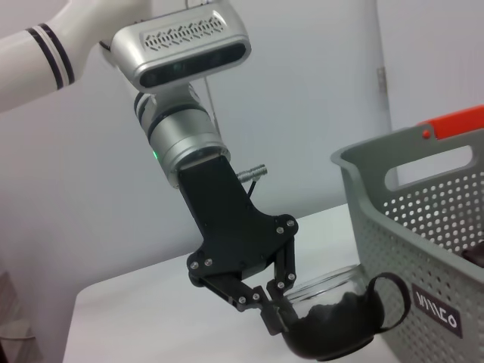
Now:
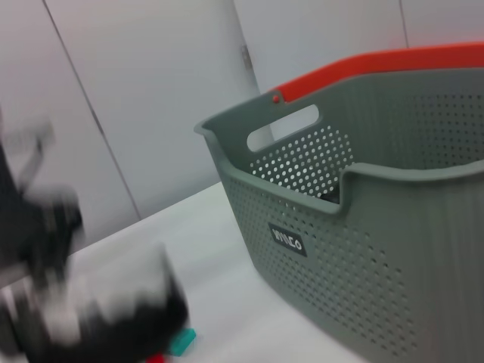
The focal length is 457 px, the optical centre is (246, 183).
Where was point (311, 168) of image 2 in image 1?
[453, 217]
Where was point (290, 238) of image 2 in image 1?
[442, 310]
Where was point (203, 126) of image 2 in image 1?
[342, 156]
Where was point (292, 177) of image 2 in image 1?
[429, 224]
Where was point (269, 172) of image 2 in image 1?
[404, 215]
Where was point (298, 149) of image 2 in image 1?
[442, 193]
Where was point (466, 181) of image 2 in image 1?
out of view
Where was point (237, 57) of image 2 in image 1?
[371, 78]
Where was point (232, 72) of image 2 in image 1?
[364, 94]
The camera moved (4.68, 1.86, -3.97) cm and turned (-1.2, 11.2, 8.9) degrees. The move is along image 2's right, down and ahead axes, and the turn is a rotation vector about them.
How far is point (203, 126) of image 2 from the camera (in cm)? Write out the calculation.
Same point in image 1: (342, 156)
Lens distortion: small
Corrected for the turn = (342, 156) rotated by (1.2, -11.2, -8.9) degrees = (246, 140)
Disparity in x = 246 - 203 = 43 px
Pixels from centre = 246 - 246 = 0 px
Depth = (focal length * move right - pixels from centre * move ahead) / disparity = (457 * 4.68 - 0 * (-3.97)) / 43 = (2138.76 - 0) / 43 = 2138.76 / 43 = 49.7 cm
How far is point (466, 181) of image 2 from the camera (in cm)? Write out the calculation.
Same point in image 1: out of view, so can't triangulate
Depth by eye ~ 23.0 cm
